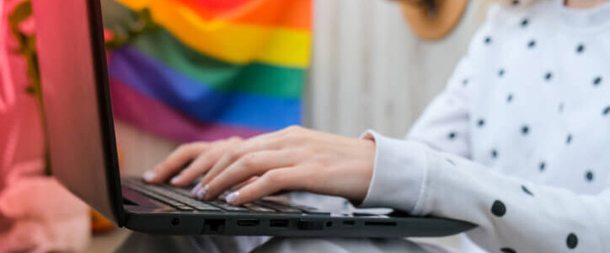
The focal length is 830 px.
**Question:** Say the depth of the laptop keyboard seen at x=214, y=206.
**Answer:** 53.9 centimetres

